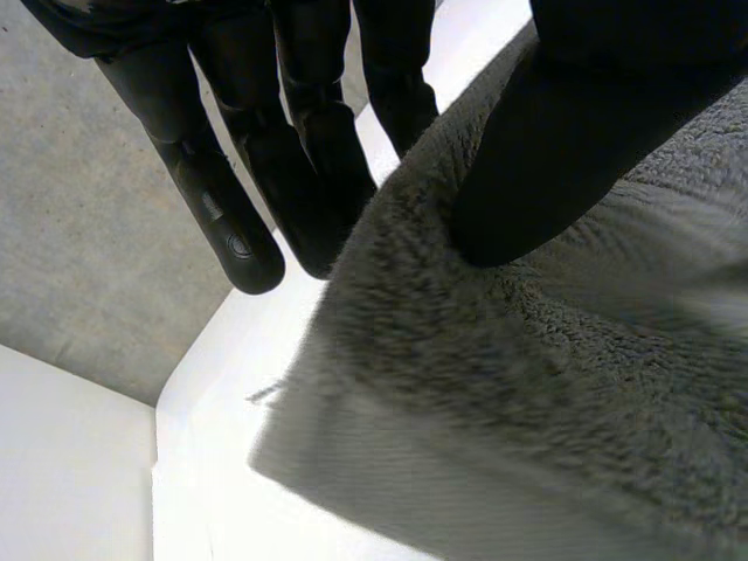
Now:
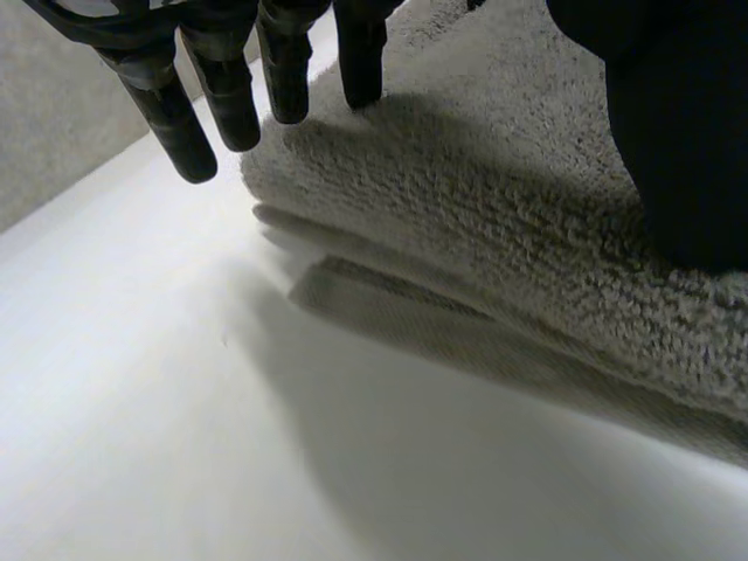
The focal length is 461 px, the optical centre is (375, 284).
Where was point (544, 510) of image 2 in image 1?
out of view
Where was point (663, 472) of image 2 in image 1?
out of view
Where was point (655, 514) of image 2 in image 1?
out of view
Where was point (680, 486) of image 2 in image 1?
out of view
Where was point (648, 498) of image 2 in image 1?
out of view
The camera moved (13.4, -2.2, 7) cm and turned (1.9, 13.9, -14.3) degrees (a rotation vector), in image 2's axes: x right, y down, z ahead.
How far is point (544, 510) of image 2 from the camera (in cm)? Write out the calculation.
In image 1: out of view, so can't triangulate
Depth ≈ 18.4 cm
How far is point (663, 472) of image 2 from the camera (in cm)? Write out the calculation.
In image 1: out of view, so can't triangulate
Depth ≈ 18.4 cm
